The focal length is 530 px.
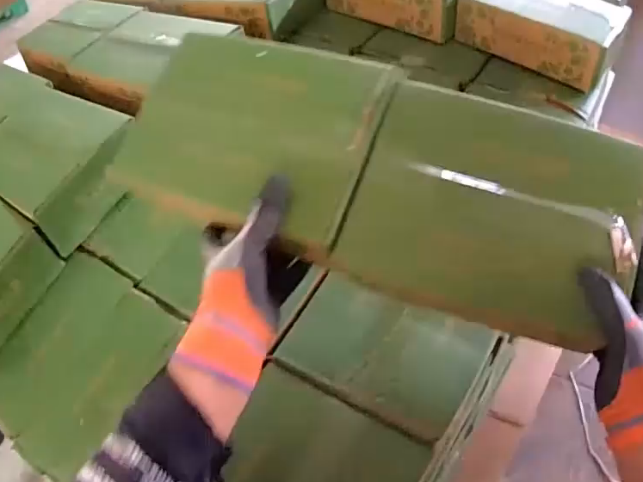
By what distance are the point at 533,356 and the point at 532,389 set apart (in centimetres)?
8.9

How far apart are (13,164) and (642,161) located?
0.748 metres

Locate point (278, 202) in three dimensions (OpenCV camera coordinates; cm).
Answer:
(-3.6, -3.2, 44.3)

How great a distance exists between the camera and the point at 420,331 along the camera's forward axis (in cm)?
51.5

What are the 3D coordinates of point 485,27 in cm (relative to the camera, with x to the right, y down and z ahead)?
(25.9, -33.8, 76.3)

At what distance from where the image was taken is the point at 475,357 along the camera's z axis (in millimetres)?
487

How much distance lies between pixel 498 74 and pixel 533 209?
1.452 ft

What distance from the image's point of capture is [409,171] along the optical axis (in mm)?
455

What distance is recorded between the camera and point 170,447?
351 millimetres

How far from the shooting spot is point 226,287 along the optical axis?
404 mm

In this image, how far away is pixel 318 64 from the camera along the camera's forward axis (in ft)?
1.612

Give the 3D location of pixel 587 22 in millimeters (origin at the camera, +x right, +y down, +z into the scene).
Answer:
(415, -339, 702)

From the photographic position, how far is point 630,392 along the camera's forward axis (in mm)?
346

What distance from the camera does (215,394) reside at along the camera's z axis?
381 millimetres

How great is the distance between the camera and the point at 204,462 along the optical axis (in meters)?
0.361
